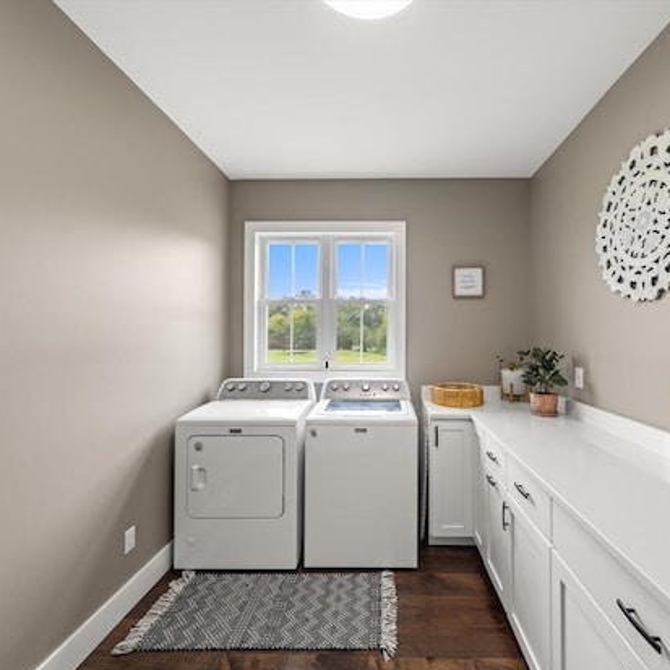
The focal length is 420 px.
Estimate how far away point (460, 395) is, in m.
2.744
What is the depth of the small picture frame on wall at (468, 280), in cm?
314.5
